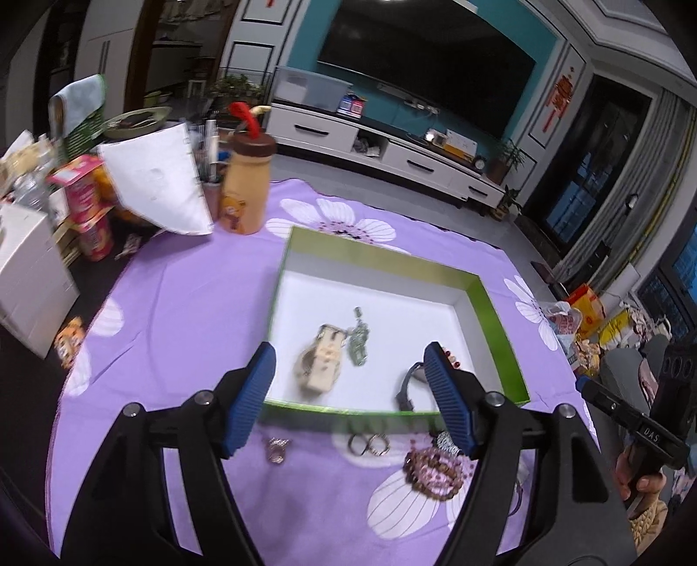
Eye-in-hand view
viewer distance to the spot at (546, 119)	5.7 feet
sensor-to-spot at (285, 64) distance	4.7 feet
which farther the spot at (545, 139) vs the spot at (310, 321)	the spot at (545, 139)
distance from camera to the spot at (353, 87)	5.4 feet
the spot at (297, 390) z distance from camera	0.8 feet
